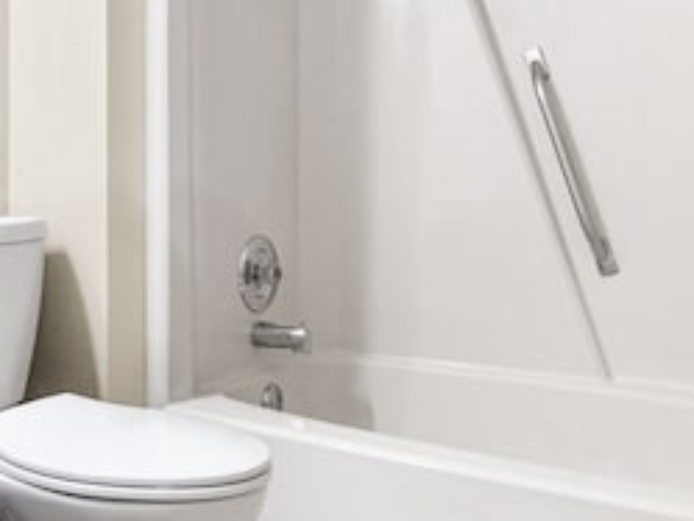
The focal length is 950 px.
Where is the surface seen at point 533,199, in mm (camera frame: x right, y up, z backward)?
(437, 157, -2455)

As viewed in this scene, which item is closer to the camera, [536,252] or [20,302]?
[20,302]

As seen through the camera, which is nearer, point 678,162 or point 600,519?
point 600,519

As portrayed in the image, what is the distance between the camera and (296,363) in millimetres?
2423

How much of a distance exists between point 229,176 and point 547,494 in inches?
39.9

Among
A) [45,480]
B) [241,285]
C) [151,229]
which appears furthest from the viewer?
[241,285]

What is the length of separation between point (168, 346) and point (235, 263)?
37 centimetres

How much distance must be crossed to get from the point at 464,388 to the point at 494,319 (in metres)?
0.19

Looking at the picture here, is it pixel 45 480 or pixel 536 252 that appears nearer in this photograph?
pixel 45 480

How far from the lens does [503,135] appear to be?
2.47 m

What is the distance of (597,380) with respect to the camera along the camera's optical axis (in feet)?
7.92

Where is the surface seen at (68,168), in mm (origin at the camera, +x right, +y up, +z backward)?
(-554, 181, -1831)

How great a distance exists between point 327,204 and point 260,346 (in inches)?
19.3

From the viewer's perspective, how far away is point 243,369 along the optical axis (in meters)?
2.26

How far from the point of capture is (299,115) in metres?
2.57

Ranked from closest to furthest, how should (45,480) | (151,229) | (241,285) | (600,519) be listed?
(45,480) → (600,519) → (151,229) → (241,285)

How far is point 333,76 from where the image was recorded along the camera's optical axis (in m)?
2.58

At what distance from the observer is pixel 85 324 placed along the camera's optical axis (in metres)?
1.85

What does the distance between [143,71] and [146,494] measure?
946mm

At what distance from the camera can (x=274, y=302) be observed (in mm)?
2460

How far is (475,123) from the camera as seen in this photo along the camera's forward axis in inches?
97.9

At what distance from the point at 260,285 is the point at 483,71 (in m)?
0.77

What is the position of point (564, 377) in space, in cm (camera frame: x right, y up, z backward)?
(49, -27, -244)
